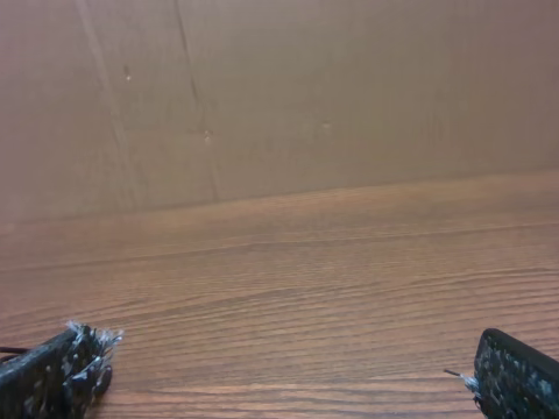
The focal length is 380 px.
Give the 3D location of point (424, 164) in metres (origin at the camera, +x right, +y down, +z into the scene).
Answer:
(0.236, -0.073, 0.604)

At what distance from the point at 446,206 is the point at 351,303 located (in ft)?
0.778

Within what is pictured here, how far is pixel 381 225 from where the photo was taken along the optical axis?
0.502 metres

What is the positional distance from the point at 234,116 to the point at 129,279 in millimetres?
287

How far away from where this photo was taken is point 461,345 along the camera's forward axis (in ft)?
1.005

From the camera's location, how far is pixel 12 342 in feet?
1.318

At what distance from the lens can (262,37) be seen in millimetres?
543

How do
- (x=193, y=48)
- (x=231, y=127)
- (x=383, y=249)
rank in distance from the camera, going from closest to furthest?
1. (x=383, y=249)
2. (x=193, y=48)
3. (x=231, y=127)

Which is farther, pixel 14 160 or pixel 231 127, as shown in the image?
pixel 14 160

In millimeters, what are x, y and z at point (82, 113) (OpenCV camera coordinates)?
(-315, -154, 614)

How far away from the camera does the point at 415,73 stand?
21.48 inches

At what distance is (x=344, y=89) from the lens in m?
0.563

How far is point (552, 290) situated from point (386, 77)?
35.6 centimetres

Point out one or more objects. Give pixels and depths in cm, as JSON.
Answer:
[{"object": "plain brown wall", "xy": [391, 94], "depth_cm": 56.2}]

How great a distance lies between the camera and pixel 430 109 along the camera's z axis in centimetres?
56.6

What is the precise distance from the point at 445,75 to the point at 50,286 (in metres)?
0.614

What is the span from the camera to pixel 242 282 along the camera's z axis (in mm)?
435

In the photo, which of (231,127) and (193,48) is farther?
(231,127)
